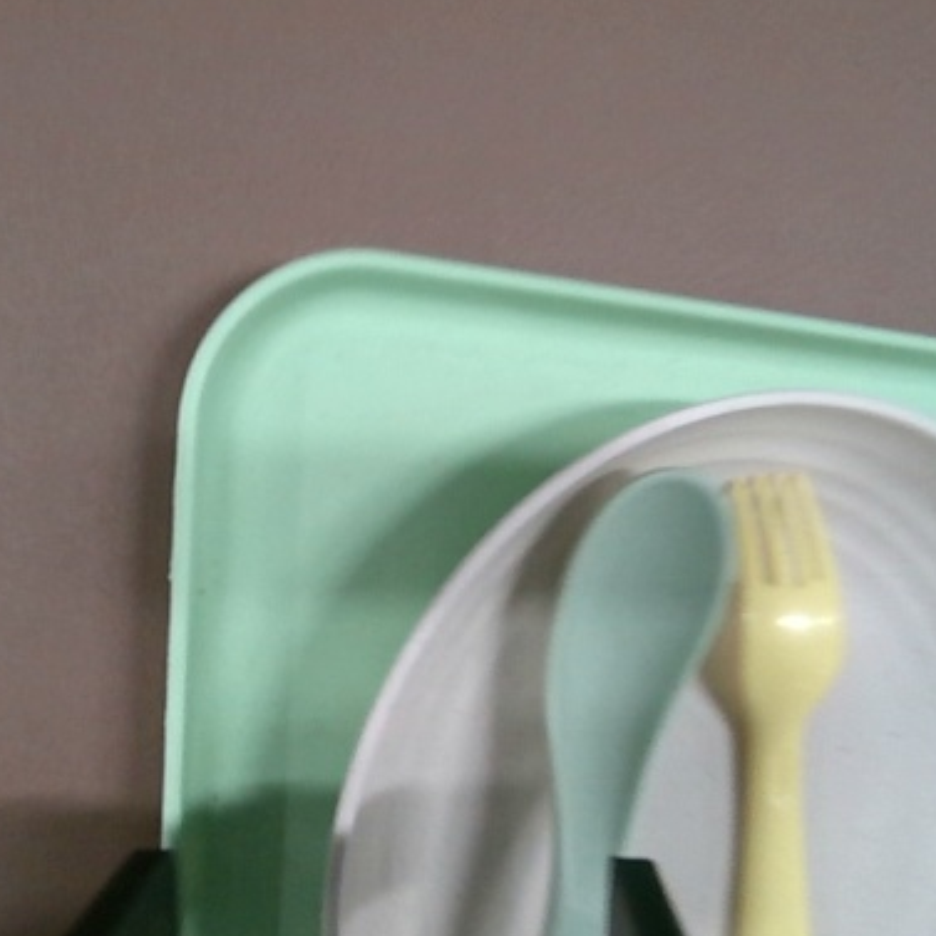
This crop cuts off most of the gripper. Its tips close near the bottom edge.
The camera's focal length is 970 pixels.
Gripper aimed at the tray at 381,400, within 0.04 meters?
no
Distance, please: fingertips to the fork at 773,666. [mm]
The fingertips are 92 millimeters from the fork at 773,666.
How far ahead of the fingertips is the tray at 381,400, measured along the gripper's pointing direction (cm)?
The tray at 381,400 is 2.9 centimeters ahead.
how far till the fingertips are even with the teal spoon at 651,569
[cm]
I'd say 1.4 centimeters.
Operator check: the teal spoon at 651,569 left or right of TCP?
I'd say right.
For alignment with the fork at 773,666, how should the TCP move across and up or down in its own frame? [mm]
The alignment correction needed for the fork at 773,666 in the gripper's own frame is 76 millimeters right and 39 millimeters up.
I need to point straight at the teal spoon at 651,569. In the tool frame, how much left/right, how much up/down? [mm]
In the gripper's own frame, pointing the fingers straight at the teal spoon at 651,569 calls for a shift of 46 millimeters right and 61 millimeters up.
